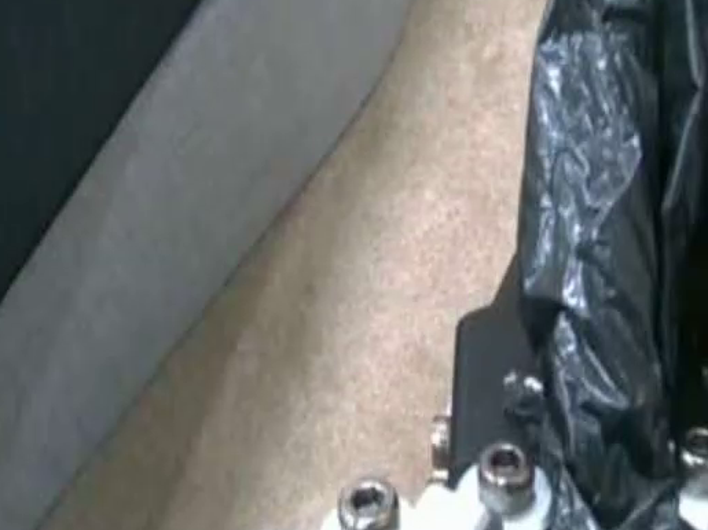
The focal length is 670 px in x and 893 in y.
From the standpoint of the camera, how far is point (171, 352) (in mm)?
583

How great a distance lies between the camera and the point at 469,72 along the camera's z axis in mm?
673

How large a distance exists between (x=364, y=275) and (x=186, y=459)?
175 millimetres

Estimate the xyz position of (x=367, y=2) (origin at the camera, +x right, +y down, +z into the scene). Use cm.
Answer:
(1.6, -19.3, 67.3)

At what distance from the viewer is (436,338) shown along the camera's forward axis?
513 millimetres

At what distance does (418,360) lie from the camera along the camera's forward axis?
0.505 meters

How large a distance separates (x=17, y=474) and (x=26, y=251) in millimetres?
121

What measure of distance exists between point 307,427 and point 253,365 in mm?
71

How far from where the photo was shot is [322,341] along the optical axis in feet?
1.775

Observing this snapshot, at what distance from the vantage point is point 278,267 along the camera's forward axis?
606 mm

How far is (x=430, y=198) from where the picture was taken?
59.8 centimetres

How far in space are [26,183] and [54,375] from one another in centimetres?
11.1

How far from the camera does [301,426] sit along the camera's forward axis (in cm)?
50.0

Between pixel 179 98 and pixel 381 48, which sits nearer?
pixel 179 98

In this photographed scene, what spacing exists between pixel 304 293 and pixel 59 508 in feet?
0.705

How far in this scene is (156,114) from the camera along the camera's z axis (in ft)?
1.706

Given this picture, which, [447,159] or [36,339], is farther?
[447,159]

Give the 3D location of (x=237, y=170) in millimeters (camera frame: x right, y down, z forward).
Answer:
(-97, -60, 603)

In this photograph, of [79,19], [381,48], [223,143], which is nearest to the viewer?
[79,19]

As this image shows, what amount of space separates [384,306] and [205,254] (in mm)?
162

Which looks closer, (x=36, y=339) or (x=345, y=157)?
(x=36, y=339)

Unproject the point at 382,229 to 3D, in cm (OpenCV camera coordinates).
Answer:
(2.7, -2.3, 59.5)

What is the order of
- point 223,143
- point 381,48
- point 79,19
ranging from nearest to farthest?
point 79,19 < point 223,143 < point 381,48
